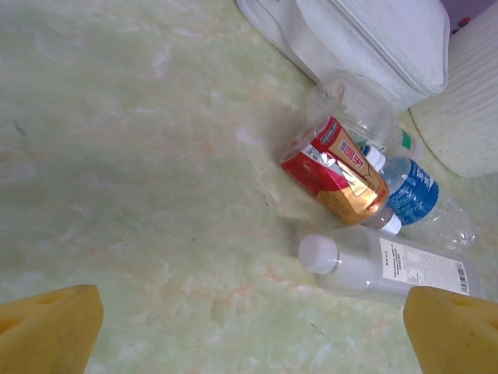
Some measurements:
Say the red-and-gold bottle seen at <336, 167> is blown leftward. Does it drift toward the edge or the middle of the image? the middle
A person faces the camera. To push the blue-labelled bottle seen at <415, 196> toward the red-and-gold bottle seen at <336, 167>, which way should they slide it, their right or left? right
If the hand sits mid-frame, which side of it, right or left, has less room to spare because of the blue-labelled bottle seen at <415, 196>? right
